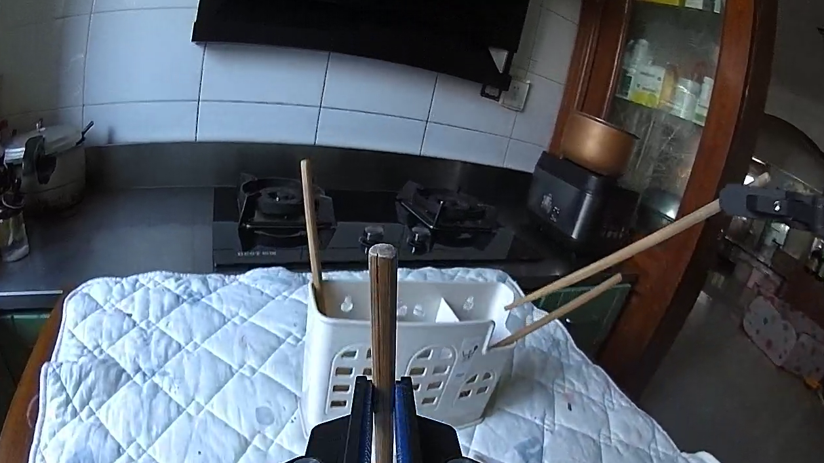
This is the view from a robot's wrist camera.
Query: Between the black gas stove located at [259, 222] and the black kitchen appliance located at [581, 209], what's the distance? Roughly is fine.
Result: 79 centimeters
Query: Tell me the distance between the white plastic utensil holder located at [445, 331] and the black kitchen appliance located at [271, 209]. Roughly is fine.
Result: 60 centimeters
